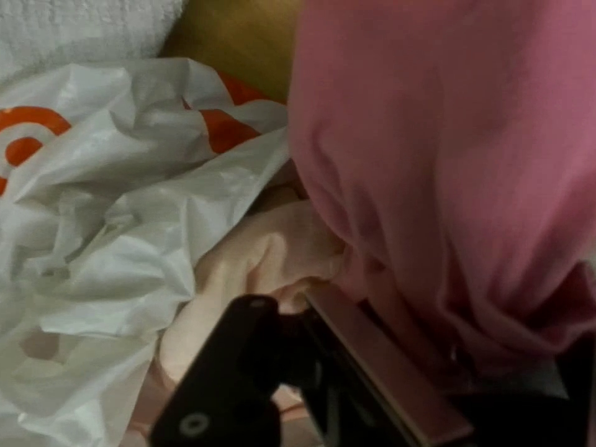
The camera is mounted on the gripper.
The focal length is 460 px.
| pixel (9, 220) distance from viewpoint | 8.0 inches. |
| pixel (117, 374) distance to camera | 7.8 inches. |
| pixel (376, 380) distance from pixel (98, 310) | 5.4 inches. |
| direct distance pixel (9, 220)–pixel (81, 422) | 3.6 inches. |
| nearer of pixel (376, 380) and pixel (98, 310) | Pixel (376, 380). |
